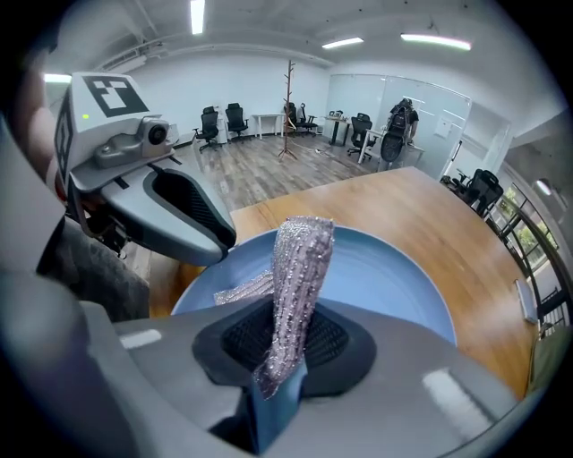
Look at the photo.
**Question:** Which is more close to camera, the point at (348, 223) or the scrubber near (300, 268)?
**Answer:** The scrubber near (300, 268)

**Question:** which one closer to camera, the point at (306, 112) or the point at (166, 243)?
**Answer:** The point at (166, 243)

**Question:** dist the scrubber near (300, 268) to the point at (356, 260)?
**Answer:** 10.0 cm

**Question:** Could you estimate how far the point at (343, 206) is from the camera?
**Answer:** 23.0 cm

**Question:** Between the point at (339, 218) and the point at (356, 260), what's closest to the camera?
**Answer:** The point at (356, 260)

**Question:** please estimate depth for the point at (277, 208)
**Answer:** 21.8 cm

